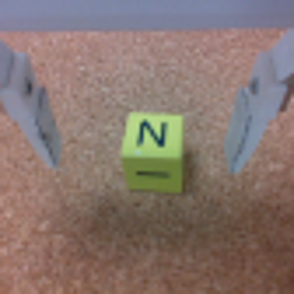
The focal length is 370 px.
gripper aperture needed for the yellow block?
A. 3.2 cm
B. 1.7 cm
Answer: A
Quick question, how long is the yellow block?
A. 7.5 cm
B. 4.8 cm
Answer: B
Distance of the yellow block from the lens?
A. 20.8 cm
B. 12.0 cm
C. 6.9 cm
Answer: A
